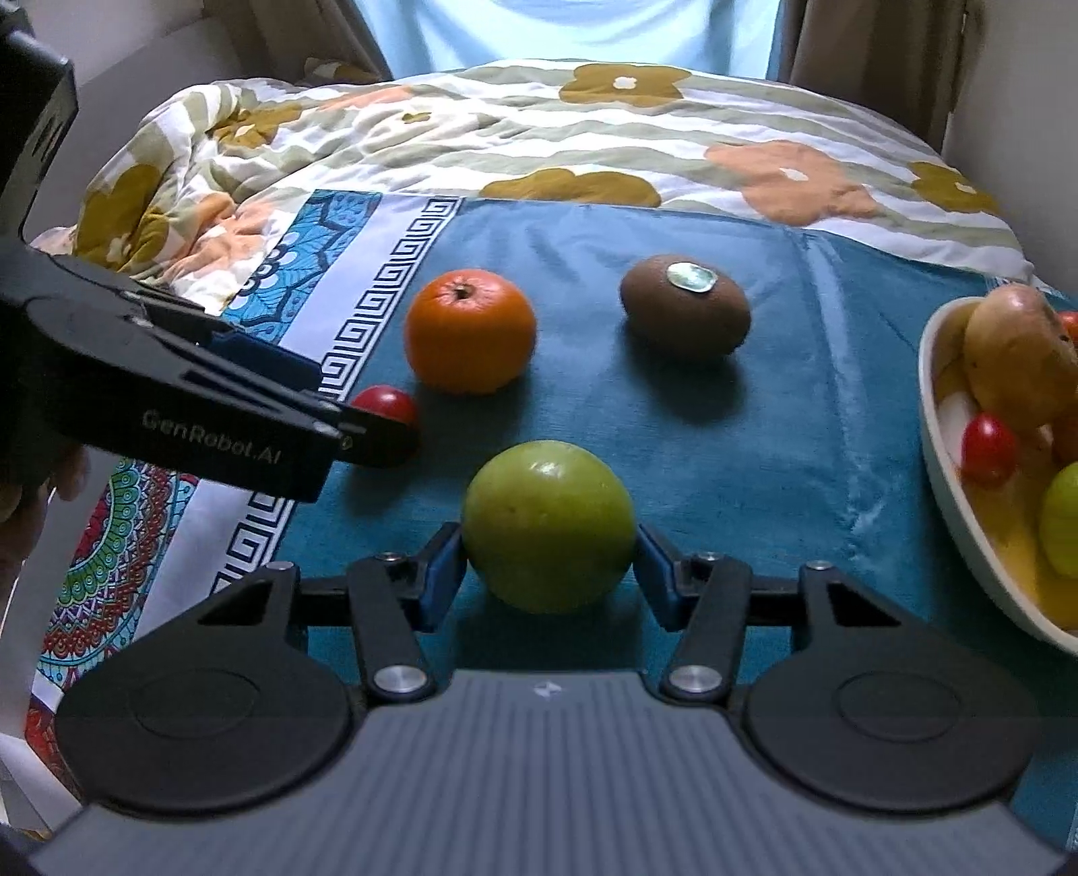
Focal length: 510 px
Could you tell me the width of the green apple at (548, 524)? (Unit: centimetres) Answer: 4.4 cm, roughly.
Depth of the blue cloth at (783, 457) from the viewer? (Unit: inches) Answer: The camera is 7.6 in from the blue cloth at (783, 457).
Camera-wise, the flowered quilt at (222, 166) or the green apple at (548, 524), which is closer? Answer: Going with the green apple.
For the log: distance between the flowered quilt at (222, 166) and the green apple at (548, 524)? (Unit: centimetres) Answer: 107.2 cm
